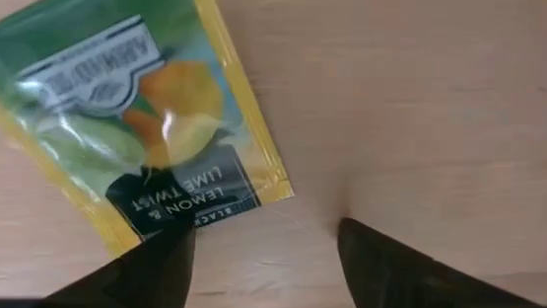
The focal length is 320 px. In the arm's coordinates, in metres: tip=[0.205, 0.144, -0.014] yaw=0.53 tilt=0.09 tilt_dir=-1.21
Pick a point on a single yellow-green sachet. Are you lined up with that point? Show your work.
Single yellow-green sachet: pixel (124, 126)
Spot straight below the gripper: (270, 223)
Gap right in the picture: about -0.044 m
Gap up in the picture: about 0.036 m
Picture right, in the arm's axes = (cos(yaw), sin(yaw)) = (cos(0.53), sin(0.53)) = (0.863, 0.506)
Picture up, in the arm's axes = (-sin(yaw), cos(yaw)) = (-0.506, 0.863)
Move = gap right * picture right + gap up * picture up = -0.044 * (0.863, 0.506) + 0.036 * (-0.506, 0.863) = (-0.056, 0.009) m
Target = tip + move = (0.205, 0.144) + (-0.056, 0.009) = (0.149, 0.153) m
Length of the move = sqrt((-0.056)^2 + 0.009^2) = 0.057 m
Lined up (within 0.02 m)? 0.057 >= 0.02, so no
